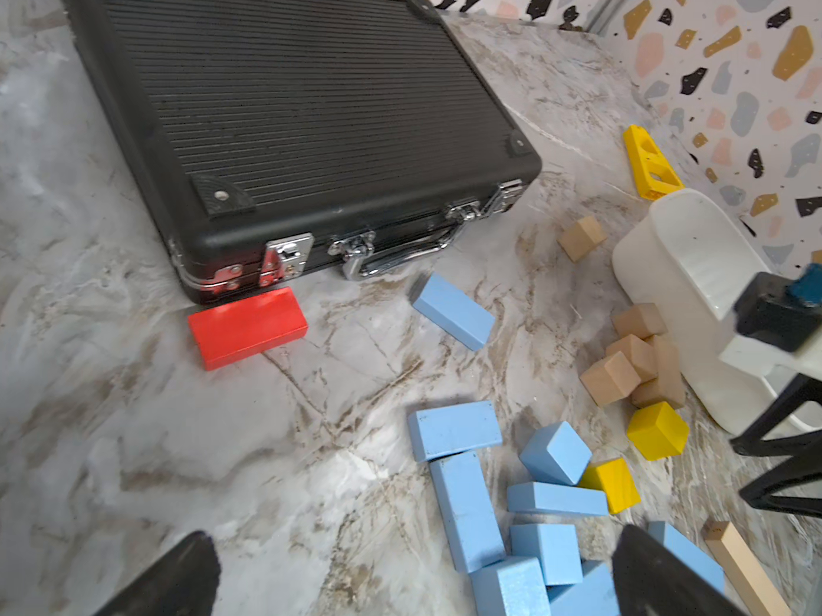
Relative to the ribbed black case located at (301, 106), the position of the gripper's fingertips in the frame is lower.
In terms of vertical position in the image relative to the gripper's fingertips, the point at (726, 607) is further down.
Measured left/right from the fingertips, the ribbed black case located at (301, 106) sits 0.073 m left.
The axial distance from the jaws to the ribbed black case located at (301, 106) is 0.224 m.
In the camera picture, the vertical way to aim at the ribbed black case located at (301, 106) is up.
